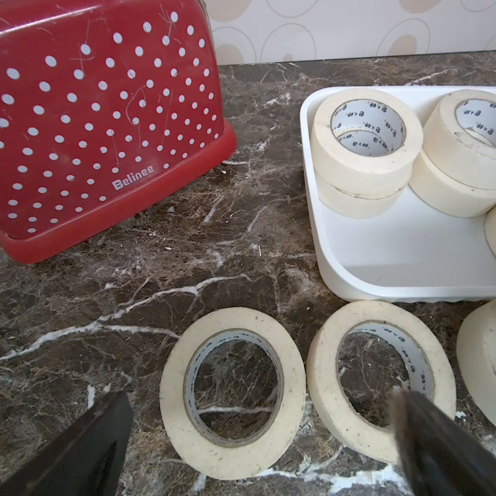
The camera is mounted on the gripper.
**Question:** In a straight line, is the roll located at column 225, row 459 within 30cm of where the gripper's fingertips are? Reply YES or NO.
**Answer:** YES

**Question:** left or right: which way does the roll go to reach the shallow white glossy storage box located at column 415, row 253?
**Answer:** right

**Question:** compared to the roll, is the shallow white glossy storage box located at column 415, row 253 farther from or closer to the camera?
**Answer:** farther

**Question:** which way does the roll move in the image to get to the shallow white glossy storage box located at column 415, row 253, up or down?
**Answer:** up

